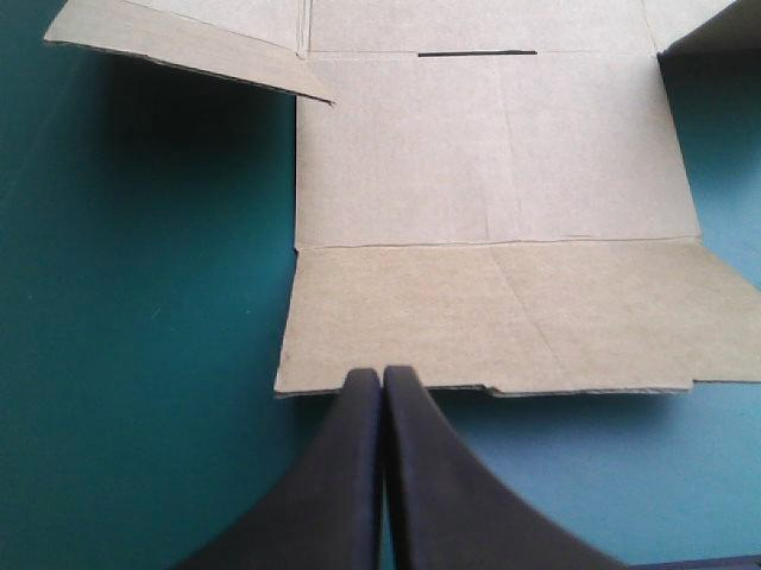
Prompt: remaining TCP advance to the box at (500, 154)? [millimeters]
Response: 148 mm

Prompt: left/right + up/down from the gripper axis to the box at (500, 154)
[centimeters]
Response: Right: 5.3 cm, up: 2.3 cm

